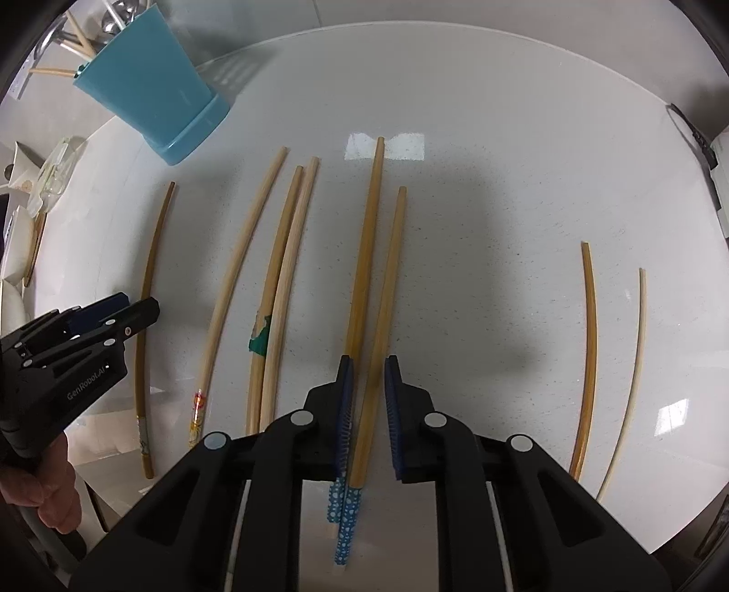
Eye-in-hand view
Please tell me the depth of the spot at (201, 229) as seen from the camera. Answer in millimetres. I'd say 164mm.
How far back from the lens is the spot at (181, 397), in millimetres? Roughly 146mm.
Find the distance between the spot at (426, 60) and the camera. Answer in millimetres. Depth: 170mm.
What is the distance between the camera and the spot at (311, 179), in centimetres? Approximately 15.8cm.
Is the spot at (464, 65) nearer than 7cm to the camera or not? Nope
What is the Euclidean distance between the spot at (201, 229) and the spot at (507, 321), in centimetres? Looks like 19.9cm.
